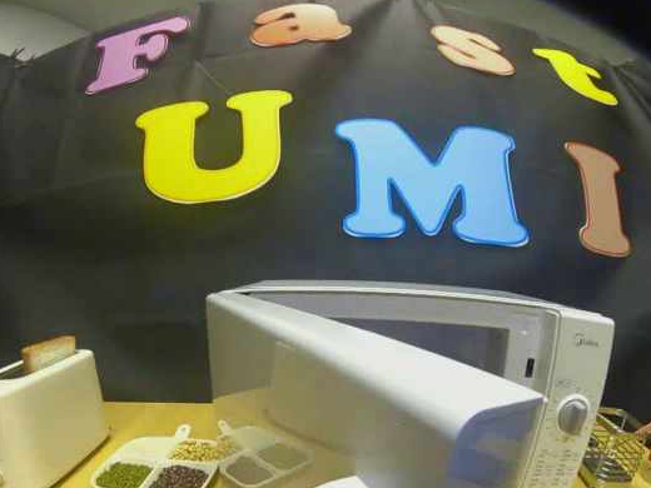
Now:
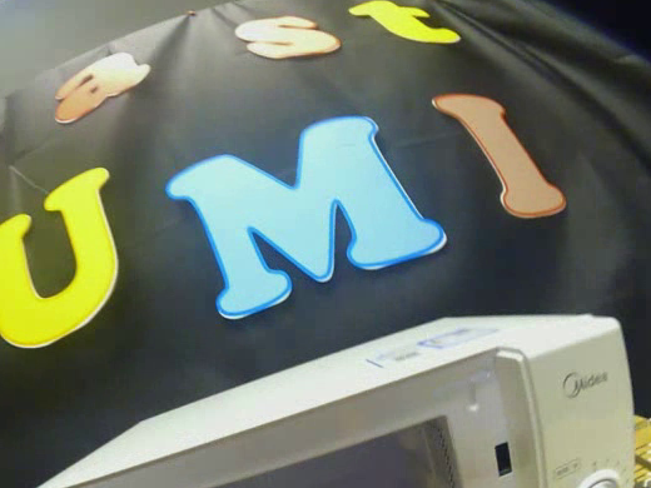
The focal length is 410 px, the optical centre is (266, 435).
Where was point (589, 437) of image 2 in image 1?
[579, 371]
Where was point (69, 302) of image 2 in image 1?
[225, 178]
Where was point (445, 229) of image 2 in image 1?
[529, 235]
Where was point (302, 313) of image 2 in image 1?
[404, 251]
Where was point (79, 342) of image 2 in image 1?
[221, 209]
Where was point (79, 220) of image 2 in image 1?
[255, 123]
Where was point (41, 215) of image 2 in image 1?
[220, 108]
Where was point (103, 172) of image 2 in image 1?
[287, 95]
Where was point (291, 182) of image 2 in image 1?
[433, 159]
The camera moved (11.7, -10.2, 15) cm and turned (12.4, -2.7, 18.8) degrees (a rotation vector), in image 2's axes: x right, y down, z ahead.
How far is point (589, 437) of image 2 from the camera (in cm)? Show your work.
Match in image 1: (579, 371)
Lens distortion: too large to triangulate
Estimated depth ≈ 16.6 cm
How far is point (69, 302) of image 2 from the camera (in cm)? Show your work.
Match in image 1: (225, 178)
Lens distortion: too large to triangulate
Estimated depth ≈ 57.5 cm
